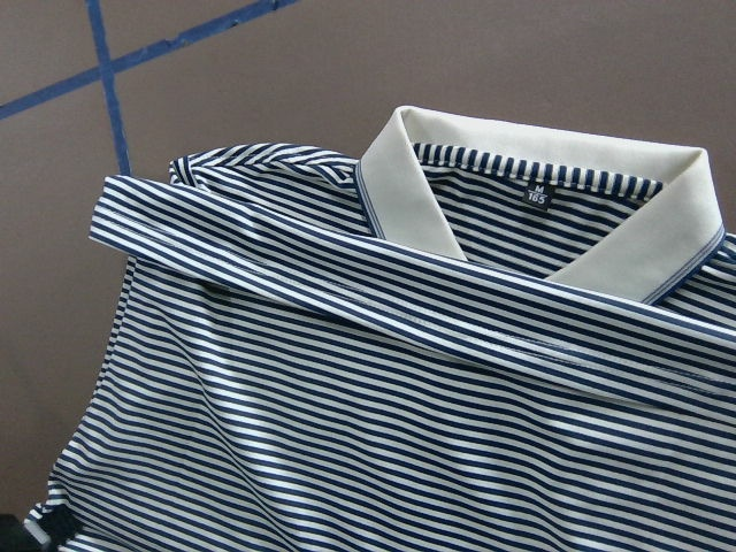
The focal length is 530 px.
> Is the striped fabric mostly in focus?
Yes, mostly in focus
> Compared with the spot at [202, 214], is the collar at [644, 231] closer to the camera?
Yes
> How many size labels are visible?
There is one size label visible.
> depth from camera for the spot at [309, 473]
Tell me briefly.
Approximately 30.8 cm.
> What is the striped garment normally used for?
Wearing on the upper body
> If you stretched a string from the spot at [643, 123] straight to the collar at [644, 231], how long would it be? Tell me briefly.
Estimated: 5.8 cm.
